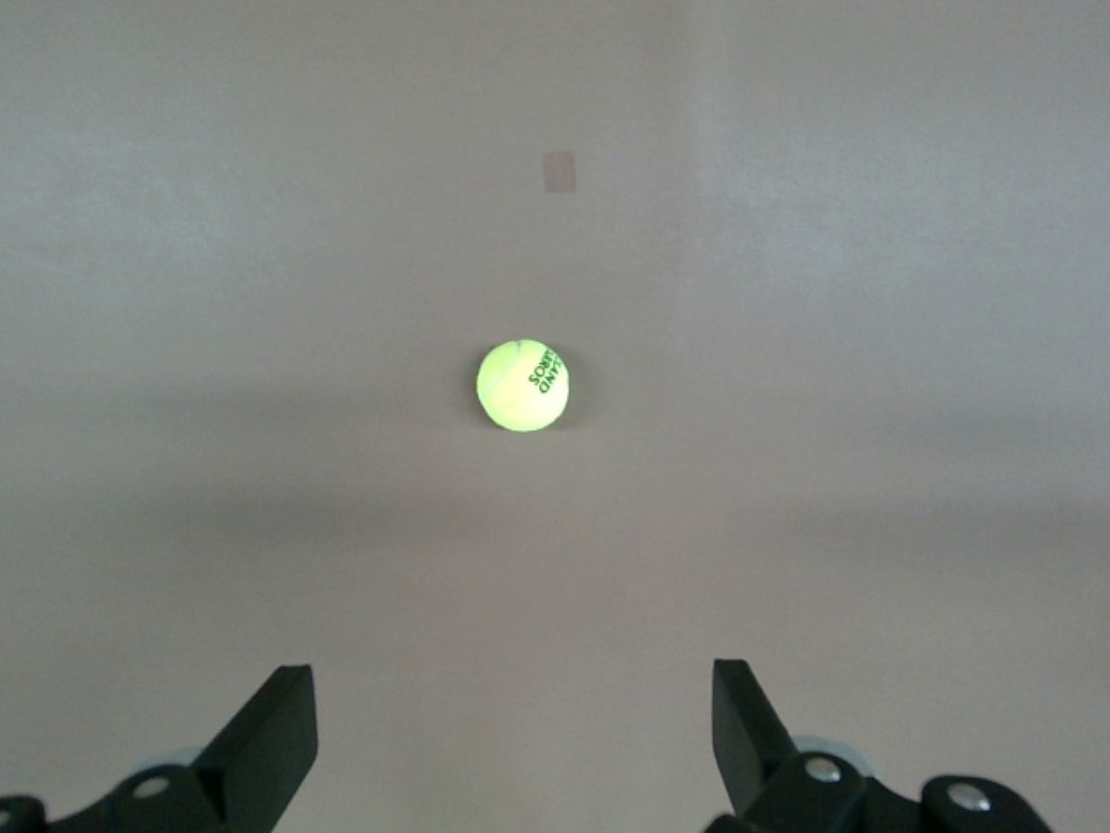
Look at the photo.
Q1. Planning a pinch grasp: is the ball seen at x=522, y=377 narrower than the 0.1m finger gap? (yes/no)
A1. Yes.

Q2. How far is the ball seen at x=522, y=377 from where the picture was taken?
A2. 19.3in.

